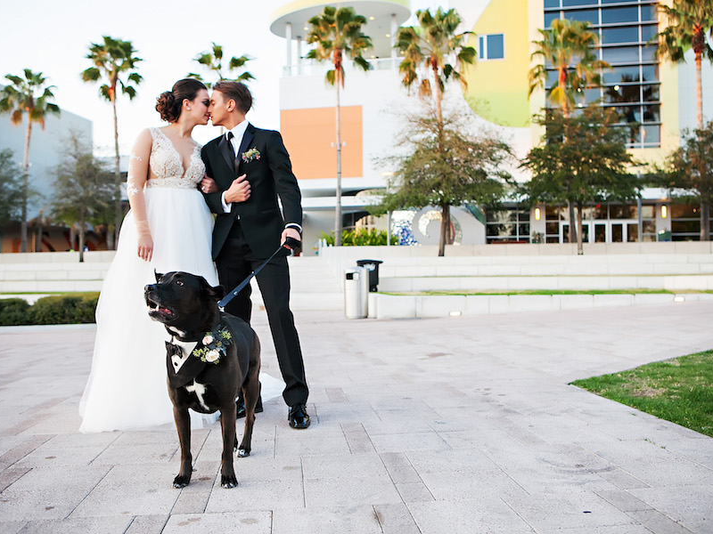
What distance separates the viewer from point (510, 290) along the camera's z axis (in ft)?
58.9

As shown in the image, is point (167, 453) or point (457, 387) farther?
point (457, 387)

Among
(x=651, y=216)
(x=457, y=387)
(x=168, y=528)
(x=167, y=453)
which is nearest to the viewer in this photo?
(x=168, y=528)

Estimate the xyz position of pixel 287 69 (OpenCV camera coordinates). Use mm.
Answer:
(-4845, -13845, 42840)

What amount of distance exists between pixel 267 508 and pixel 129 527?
1.88 feet

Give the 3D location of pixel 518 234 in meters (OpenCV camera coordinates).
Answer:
(10.44, -2.10, 39.55)

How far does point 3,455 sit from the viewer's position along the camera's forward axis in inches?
142

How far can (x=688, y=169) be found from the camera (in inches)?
1096

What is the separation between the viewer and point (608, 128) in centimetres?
2765

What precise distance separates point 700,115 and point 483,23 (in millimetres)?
17678

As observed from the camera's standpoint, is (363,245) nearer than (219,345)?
No

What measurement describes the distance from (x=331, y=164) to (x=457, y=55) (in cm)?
1391

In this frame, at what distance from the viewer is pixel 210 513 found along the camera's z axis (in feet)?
8.67

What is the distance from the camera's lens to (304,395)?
4287 millimetres

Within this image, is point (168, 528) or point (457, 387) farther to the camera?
point (457, 387)

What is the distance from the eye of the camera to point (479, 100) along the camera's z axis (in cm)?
4012

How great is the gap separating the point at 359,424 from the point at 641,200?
3647 cm

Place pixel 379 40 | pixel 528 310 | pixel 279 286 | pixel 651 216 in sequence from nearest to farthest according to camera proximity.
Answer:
pixel 279 286 → pixel 528 310 → pixel 651 216 → pixel 379 40

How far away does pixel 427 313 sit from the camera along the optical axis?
1511 centimetres

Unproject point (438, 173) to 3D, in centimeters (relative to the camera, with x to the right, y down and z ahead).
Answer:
(353, -403, 2646)

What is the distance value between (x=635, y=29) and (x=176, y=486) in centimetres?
4480

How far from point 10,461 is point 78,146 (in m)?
36.9

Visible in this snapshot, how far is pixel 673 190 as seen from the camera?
32593 millimetres
